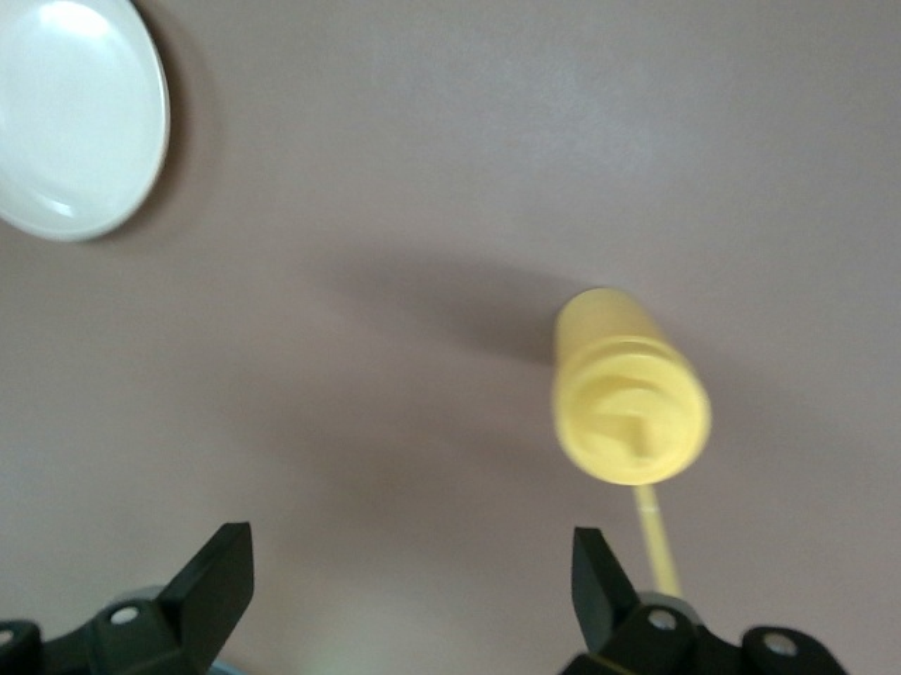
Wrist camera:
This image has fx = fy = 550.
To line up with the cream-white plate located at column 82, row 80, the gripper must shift left.
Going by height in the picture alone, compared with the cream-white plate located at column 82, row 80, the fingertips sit lower.
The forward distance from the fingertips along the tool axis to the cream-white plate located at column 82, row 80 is 27 cm.
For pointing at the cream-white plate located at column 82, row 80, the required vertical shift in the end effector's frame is up.
